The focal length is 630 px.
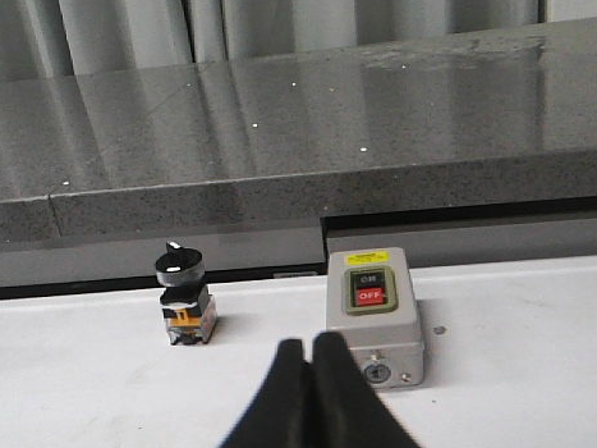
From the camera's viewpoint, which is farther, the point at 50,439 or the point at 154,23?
the point at 154,23

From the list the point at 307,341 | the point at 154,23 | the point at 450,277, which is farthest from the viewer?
the point at 154,23

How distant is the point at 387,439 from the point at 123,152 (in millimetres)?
588

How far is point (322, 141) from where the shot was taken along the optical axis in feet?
1.92

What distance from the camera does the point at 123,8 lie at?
3.645ft

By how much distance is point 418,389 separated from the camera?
39.5cm

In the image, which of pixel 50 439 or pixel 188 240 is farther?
pixel 188 240

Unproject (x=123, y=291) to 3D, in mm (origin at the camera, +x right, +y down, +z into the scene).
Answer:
(-155, 59, 563)

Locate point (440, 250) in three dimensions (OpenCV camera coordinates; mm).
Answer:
(120, 22, 533)

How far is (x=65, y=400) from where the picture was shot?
433 mm

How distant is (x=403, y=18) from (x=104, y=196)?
78.8 centimetres

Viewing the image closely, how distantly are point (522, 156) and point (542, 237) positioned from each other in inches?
3.11

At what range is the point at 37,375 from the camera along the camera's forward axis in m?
0.46

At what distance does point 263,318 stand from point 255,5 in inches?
29.61

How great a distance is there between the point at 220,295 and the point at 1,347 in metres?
0.17

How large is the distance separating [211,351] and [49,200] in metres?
0.19

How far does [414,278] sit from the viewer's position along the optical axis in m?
0.52

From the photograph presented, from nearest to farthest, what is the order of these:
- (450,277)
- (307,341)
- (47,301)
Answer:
(307,341)
(450,277)
(47,301)

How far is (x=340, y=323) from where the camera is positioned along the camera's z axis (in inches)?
15.24

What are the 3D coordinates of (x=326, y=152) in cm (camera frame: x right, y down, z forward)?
(2.5, -6.2, 55.0)

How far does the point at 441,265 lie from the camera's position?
53.8 centimetres

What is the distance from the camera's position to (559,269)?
504mm
